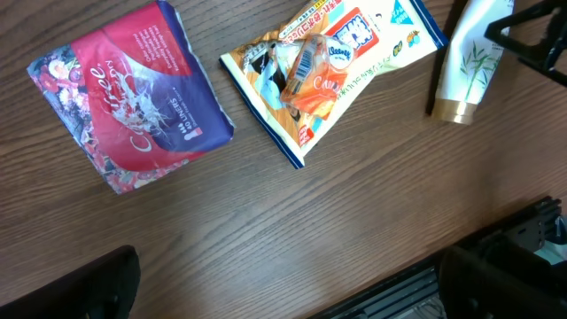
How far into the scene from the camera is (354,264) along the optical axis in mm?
418

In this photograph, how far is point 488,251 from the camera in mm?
426

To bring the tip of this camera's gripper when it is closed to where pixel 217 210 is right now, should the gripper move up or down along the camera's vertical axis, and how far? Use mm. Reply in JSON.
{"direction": "down", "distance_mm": 26}

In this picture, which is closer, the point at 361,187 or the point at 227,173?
the point at 227,173

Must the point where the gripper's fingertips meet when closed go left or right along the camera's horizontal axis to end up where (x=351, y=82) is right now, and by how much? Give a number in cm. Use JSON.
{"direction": "right", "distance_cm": 6.9}

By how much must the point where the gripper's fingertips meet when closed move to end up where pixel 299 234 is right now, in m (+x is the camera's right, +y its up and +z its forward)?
(0.020, -0.064, 0.285)

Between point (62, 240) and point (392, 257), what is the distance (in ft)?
1.40

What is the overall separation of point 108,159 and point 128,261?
19.1 centimetres

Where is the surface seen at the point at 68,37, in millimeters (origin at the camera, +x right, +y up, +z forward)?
(-200, 114, 263)

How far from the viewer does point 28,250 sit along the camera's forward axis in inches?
11.84

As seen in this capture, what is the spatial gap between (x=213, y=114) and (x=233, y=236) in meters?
0.17

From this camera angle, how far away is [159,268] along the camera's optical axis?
0.34 meters

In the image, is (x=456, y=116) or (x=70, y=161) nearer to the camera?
(x=70, y=161)

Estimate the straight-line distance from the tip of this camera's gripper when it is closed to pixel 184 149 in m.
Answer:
0.19

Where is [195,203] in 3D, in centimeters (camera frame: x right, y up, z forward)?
(-10.4, -5.0, 33.4)

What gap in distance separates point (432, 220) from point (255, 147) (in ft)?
0.97

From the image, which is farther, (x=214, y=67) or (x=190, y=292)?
(x=190, y=292)

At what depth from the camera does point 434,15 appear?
0.35 meters

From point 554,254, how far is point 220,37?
2.091 feet

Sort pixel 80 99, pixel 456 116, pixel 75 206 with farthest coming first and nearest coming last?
pixel 456 116, pixel 75 206, pixel 80 99

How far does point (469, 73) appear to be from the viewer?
1.108ft

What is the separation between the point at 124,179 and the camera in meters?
0.26

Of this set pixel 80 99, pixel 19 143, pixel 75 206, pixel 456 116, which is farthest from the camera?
pixel 456 116

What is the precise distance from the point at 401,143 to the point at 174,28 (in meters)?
0.30

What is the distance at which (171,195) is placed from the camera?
0.33m

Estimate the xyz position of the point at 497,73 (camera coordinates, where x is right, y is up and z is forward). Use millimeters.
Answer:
(297, 122, 397)

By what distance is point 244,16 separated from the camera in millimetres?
297
